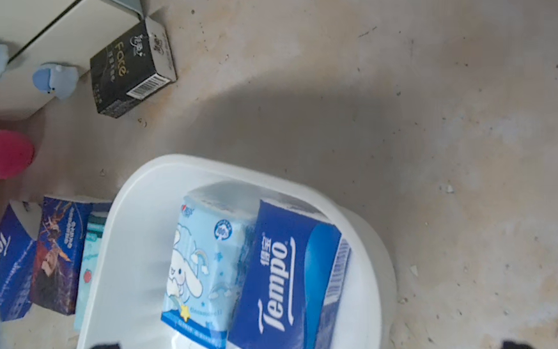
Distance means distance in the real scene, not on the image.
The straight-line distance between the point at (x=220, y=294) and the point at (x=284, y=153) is 0.086 m.
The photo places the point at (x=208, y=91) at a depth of 0.304 m.
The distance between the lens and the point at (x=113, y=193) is 0.344 m.
